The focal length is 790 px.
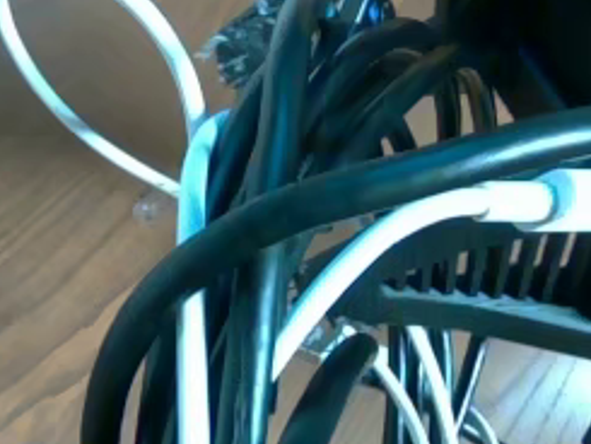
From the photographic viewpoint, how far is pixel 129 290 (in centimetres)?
44.3

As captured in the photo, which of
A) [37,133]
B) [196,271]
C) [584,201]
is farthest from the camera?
[37,133]

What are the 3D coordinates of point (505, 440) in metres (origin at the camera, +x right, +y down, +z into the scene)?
(0.140, 0.148, 0.544)

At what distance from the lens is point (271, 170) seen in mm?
97

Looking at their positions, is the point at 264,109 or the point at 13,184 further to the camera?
the point at 13,184

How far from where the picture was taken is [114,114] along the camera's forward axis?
20.14 inches

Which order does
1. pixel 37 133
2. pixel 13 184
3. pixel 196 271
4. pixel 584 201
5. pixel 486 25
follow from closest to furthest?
pixel 196 271
pixel 584 201
pixel 486 25
pixel 13 184
pixel 37 133

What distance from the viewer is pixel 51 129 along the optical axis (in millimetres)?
477

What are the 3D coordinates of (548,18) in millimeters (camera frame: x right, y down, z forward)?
(57, -47, 197)

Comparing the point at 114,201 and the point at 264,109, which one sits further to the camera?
the point at 114,201

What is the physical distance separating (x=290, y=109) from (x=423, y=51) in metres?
0.041

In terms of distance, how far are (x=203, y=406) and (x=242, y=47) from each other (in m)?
0.124

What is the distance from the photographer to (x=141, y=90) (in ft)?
1.766

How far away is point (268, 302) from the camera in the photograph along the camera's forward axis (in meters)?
0.089

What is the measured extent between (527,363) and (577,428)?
5.8 cm

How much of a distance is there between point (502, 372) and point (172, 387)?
20.73 inches

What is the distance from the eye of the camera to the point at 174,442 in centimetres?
8.5

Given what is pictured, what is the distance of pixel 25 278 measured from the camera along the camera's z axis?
1.344 feet

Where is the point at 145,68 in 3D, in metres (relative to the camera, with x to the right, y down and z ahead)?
(-0.106, -0.107, 0.551)

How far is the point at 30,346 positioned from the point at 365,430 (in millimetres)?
212

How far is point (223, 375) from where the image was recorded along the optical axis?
87 mm

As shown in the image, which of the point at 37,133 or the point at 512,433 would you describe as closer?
the point at 37,133

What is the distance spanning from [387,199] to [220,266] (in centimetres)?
1.9
